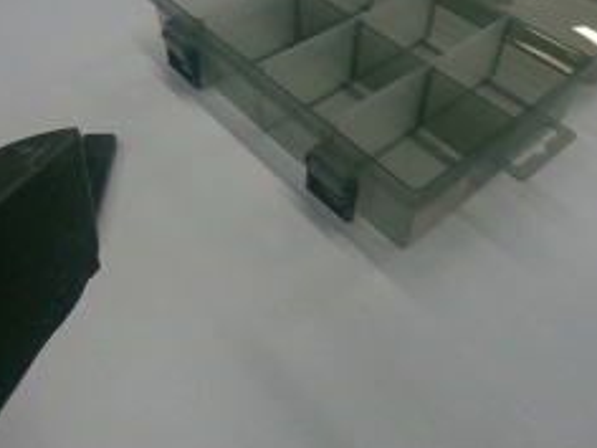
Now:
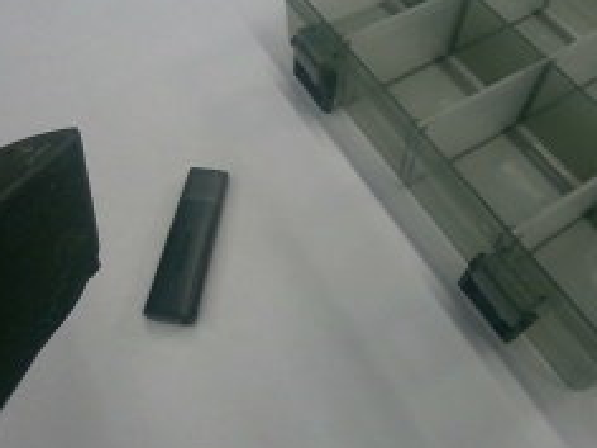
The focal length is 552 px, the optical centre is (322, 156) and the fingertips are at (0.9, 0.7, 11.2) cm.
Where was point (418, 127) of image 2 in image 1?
[257, 68]
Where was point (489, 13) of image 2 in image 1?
[319, 1]
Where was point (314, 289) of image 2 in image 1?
[192, 211]
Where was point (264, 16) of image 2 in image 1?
[145, 29]
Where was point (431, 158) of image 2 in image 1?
[270, 89]
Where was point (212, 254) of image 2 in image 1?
[104, 195]
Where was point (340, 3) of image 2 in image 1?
[205, 6]
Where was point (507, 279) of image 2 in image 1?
[331, 159]
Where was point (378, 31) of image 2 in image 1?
[228, 14]
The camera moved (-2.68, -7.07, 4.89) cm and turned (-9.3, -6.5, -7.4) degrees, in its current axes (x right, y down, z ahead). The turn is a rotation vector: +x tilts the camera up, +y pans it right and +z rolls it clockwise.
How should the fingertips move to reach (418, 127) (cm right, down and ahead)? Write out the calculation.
Match in image 1: (257, 68)
Lens distortion: small
With the camera's turn undone = (257, 68) rotated by (9.3, 6.5, 7.4) degrees = (337, -30)
Shift in y = -30 - 127 = -157 px
Pixels from centre = -30 - 156 = -186 px
Depth = (focal length * move down - pixels from centre * move ahead) / shift = (552 * (-7.07) - (-186) * 4.89) / (-157) = (-3902.64 - (-909.54)) / (-157) = -2993.1 / (-157) = 19.1 cm
Right of the camera = (x - centre x) * depth / focal length = (418 - 322) * 19.1 / 552 = 3.3 cm
Down from the camera = (y - centre y) * depth / focal length = (127 - 156) * 19.1 / 552 = -1.0 cm
Offset = (right, down, depth) - fingertips = (3.3, -1.0, 19.1) - (0.9, 0.7, 11.2) = (2.4, -1.7, 7.9) cm
Between the fingers? no
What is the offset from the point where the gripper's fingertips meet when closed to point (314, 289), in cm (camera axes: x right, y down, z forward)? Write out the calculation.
Match in image 1: (192, 211)
Lens distortion: small
With the camera's turn undone = (192, 211) rotated by (9.3, 6.5, 7.4) degrees = (257, 108)
Shift in y = 108 - 289 = -181 px
Pixels from centre = 108 - 156 = -48 px
Depth = (focal length * move down - pixels from centre * move ahead) / shift = (552 * (-7.07) - (-48) * 4.89) / (-181) = (-3902.64 - (-234.72)) / (-181) = -3667.92 / (-181) = 20.3 cm
Right of the camera = (x - centre x) * depth / focal length = (314 - 322) * 20.3 / 552 = -0.3 cm
Down from the camera = (y - centre y) * depth / focal length = (289 - 156) * 20.3 / 552 = 4.9 cm
Offset = (right, down, depth) - fingertips = (-0.3, 4.9, 20.3) - (0.9, 0.7, 11.2) = (-1.2, 4.2, 9.1) cm
Between the fingers? no
